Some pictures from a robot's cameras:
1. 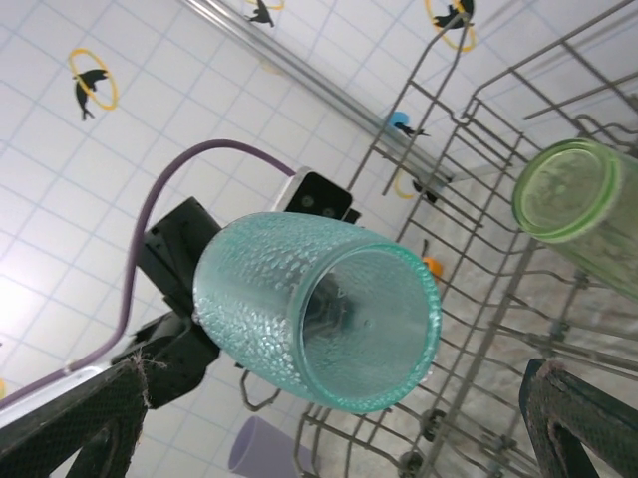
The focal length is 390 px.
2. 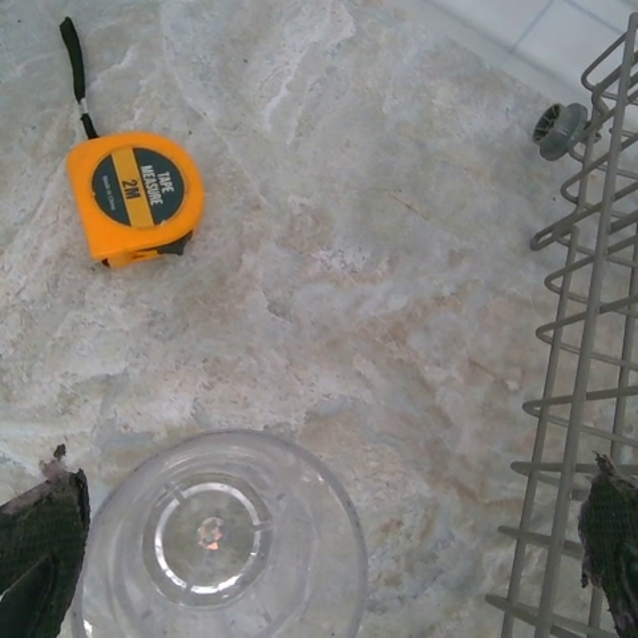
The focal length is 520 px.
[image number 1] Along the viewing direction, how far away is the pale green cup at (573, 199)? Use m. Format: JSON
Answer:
{"estimate_m": 0.215}
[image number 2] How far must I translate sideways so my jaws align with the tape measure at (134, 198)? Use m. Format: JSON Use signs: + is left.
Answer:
{"left_m": 0.091}
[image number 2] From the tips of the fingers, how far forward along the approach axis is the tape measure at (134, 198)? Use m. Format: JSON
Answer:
{"estimate_m": 0.167}
